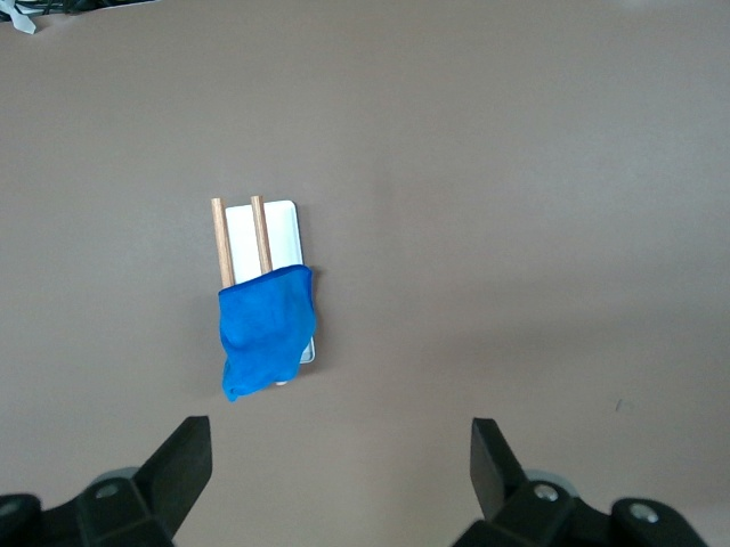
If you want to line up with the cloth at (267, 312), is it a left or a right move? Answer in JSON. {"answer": "left"}
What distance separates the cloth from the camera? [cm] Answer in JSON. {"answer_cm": 56.0}
